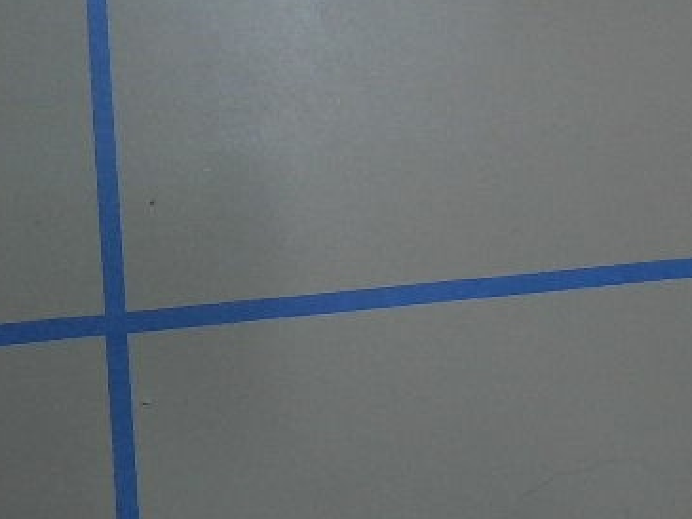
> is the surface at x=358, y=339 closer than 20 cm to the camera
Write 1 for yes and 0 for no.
0
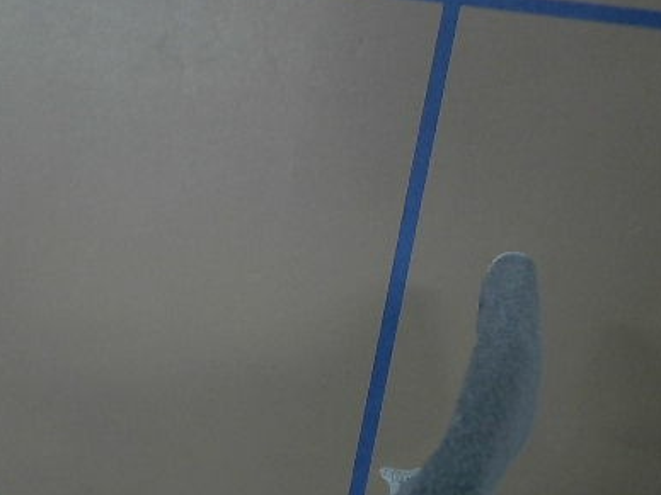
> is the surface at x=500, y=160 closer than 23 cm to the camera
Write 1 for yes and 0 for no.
0
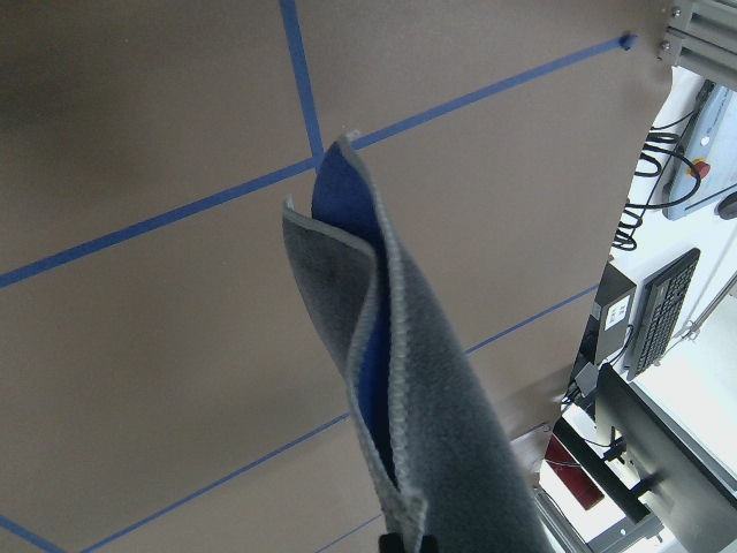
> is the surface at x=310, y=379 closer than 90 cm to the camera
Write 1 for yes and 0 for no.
1
